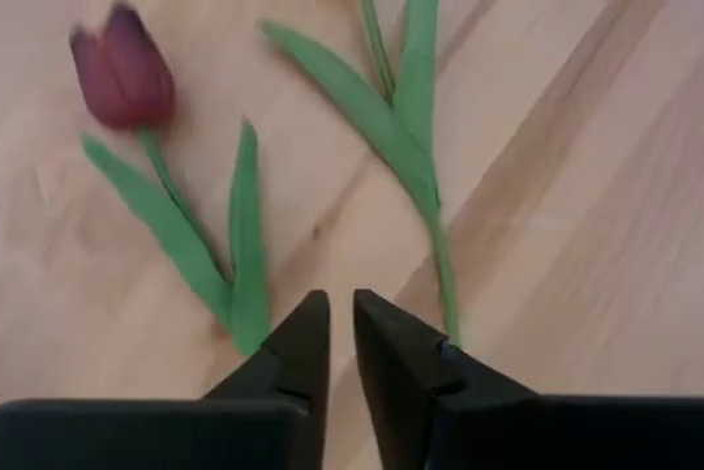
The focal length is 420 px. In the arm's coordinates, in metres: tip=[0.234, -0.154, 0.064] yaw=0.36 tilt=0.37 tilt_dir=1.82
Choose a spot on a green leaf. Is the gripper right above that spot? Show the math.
Green leaf: pixel (145, 197)
Going straight down, the gripper lands at: (314, 286)
Offset right in the image: about -0.071 m
Offset up in the image: about 0.038 m
Image right, in the arm's axes = (cos(yaw), sin(yaw)) = (cos(0.36), sin(0.36)) = (0.936, 0.352)
Image up, in the arm's axes = (-sin(yaw), cos(yaw)) = (-0.352, 0.936)
Move = offset right * image right + offset up * image up = -0.071 * (0.936, 0.352) + 0.038 * (-0.352, 0.936) = (-0.080, 0.011) m
New position = tip + move = (0.234, -0.154) + (-0.080, 0.011) = (0.154, -0.143) m
Length of the move = sqrt((-0.080)^2 + 0.011^2) = 0.081 m
Lined up (within 0.02 m)? 0.081 >= 0.02, so no
